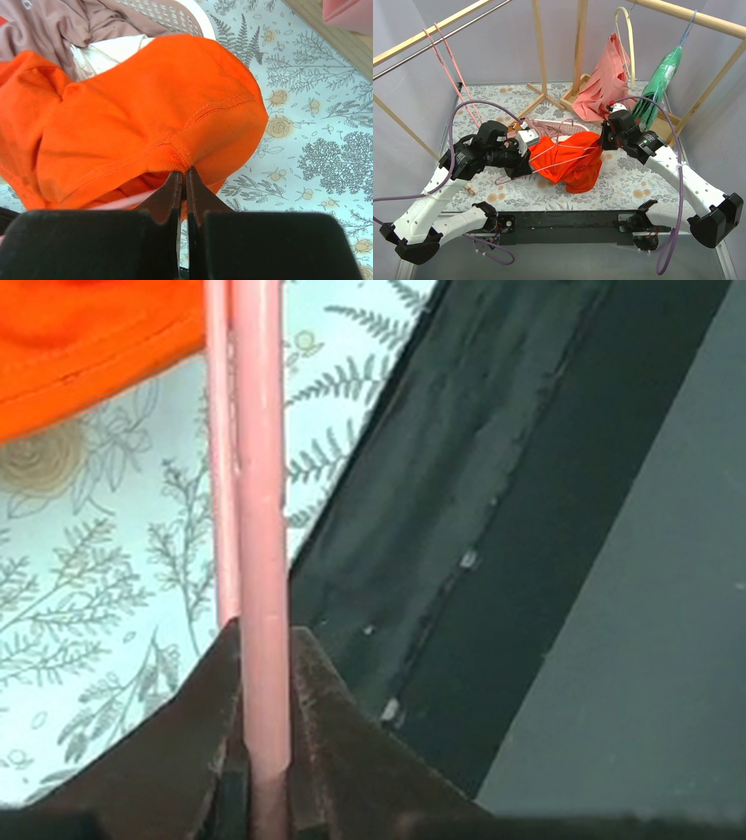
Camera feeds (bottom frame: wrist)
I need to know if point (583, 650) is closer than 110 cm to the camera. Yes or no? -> yes
